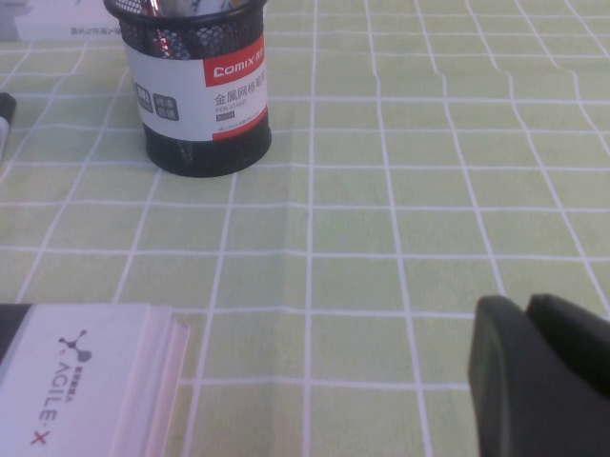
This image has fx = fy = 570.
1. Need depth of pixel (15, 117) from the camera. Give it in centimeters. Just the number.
40.6
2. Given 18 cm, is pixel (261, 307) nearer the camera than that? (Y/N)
N
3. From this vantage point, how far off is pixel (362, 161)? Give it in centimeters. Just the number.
36.4
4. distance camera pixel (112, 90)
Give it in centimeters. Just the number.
43.1
